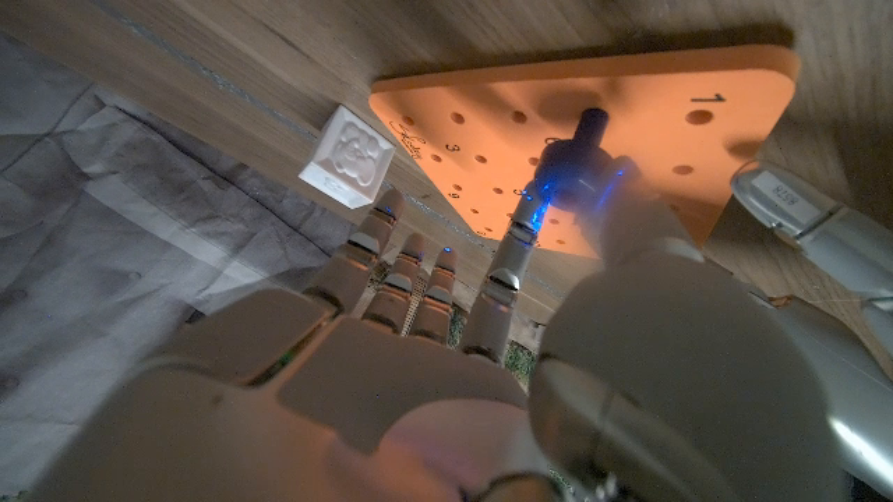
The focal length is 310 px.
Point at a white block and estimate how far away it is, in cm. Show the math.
Position in the image: (345, 169)
Endpoints: (329, 194), (370, 128)
Span in the image = √((370 − 329)² + (194 − 128)²) = 78 px
Physical span ≈ 6.2 cm
Distance = focal length × physical span ÷ span in the image = 310 × 6.2 ÷ 78 = 24.6 cm
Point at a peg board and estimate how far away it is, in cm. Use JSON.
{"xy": [692, 103], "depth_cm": 12.1}
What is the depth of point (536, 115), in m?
0.156
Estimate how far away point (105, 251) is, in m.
0.413
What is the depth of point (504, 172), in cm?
21.2
